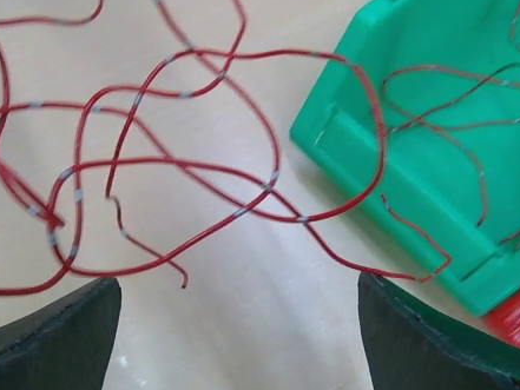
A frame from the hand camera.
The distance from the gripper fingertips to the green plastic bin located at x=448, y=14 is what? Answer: roughly 17.3 cm
